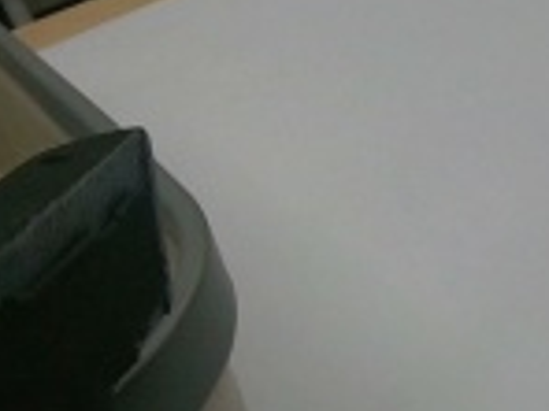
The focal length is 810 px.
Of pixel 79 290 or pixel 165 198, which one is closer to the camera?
pixel 79 290

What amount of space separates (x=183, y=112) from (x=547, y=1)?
0.169 m

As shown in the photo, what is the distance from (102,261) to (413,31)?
0.976 feet

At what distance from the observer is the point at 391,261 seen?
0.799 feet

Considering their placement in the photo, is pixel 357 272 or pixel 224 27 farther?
pixel 224 27

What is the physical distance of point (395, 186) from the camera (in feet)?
0.893

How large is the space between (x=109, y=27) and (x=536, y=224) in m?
0.281

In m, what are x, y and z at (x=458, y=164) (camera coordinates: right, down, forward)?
(0.063, -0.014, 0.273)

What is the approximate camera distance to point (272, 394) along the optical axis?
0.215 metres

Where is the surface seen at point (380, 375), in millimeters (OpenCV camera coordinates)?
(28, 44, 209)

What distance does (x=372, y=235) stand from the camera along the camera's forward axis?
255 millimetres

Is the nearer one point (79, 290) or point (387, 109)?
point (79, 290)

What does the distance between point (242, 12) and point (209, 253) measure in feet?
1.028

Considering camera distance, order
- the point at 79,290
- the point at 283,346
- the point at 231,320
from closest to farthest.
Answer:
1. the point at 79,290
2. the point at 231,320
3. the point at 283,346

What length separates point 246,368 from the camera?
0.740ft

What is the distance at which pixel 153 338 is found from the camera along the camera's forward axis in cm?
11.1

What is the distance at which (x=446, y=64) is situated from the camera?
328 mm

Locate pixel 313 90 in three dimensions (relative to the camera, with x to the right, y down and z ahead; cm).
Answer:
(1.7, -4.8, 33.9)

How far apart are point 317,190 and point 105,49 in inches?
7.24

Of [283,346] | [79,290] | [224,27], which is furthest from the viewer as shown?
[224,27]

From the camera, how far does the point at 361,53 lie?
35.4 cm

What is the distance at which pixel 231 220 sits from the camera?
0.281 meters

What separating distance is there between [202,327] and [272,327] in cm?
11.6
